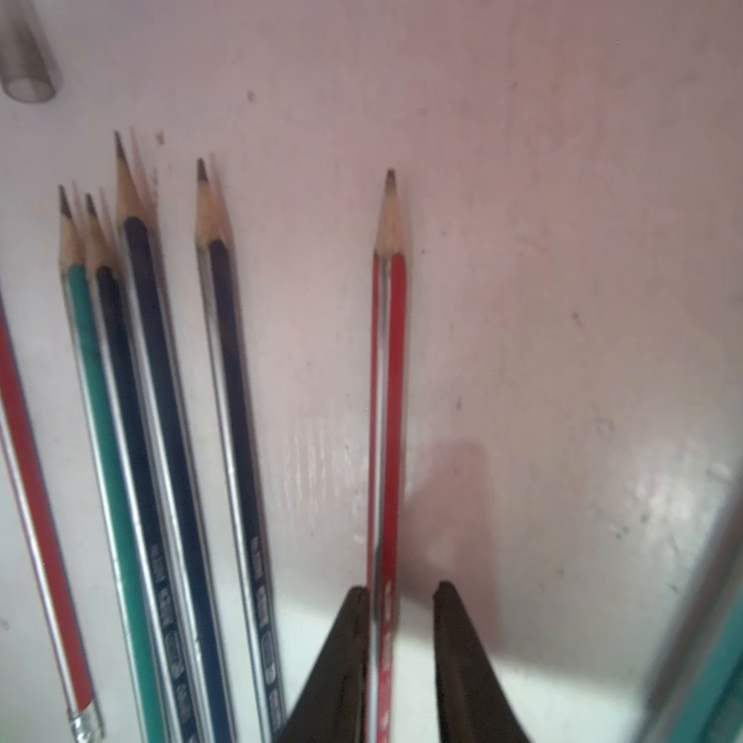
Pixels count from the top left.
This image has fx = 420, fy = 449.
What move in the plane normal to the approach direction makes the tool tip face the bare red pencil at (389,398) head-on, in mm? Digits only. Count right and down as positive.
=> (-5, -41)
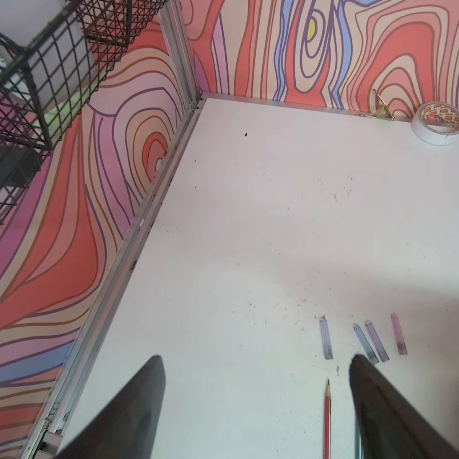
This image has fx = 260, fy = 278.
What move in the plane normal to the approach direction makes the tool tip face the bare red pencil at (327,417) head-on, in mm? Digits only. Use signs: + is right and down.
=> (86, 246)
